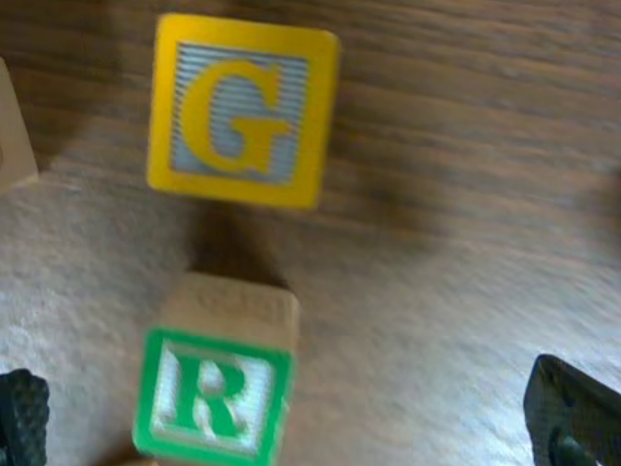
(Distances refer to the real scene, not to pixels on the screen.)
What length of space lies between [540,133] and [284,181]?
68mm

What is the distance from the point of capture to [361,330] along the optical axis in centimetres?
13.1

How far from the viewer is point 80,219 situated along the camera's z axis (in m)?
0.122

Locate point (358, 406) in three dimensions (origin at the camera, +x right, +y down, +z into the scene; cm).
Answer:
(1.3, 4.9, 13.7)

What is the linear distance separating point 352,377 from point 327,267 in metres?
0.033

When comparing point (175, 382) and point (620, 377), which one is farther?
point (620, 377)

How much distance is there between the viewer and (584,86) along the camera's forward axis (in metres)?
0.117

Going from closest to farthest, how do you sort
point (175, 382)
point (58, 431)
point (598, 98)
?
point (175, 382) < point (598, 98) < point (58, 431)

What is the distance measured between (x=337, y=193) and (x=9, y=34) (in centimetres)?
9.0

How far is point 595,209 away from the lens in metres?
0.124

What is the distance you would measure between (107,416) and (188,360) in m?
0.060

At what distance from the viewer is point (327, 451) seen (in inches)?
5.55

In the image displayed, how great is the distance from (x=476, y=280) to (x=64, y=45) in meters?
0.119

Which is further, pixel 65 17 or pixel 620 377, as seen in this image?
pixel 620 377

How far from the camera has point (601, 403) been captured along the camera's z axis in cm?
8.0

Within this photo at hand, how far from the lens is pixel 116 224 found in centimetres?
12.2

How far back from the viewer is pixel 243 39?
0.082 metres

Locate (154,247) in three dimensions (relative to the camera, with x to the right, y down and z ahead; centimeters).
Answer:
(-4.1, 0.4, 12.4)

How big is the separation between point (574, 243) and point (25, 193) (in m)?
0.142

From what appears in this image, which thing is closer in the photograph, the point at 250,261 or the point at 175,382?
the point at 175,382

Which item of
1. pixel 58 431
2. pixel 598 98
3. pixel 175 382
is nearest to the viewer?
pixel 175 382

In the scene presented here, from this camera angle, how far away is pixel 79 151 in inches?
4.63

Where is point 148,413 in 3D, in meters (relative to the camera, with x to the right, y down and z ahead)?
(-0.034, 0.038, 0.099)
